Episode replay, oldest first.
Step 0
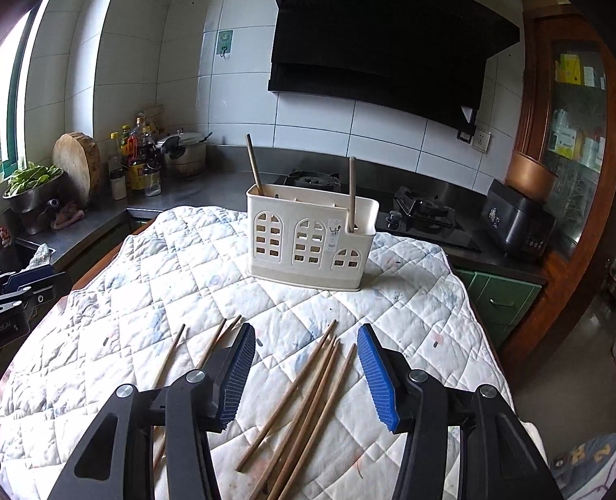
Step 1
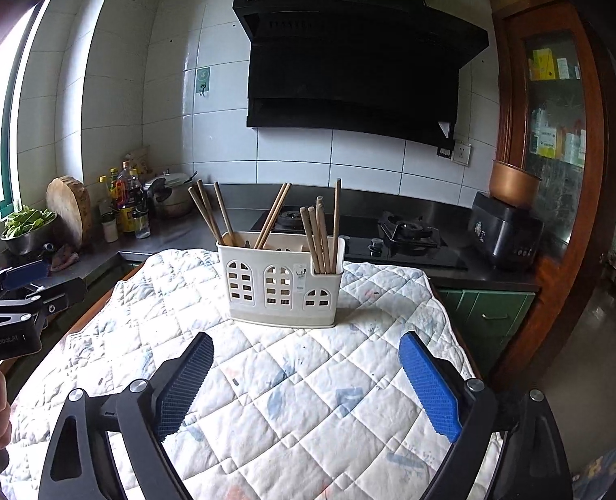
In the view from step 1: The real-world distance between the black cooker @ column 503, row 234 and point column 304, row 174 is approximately 33.7 in.
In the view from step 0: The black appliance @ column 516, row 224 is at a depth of 25.7 in.
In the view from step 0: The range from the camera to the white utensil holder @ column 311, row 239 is 14.3 in.
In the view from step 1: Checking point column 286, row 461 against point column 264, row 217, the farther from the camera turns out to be point column 264, row 217.
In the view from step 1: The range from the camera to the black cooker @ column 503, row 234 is 26.4 in.
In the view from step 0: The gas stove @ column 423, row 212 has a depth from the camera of 32.6 in.
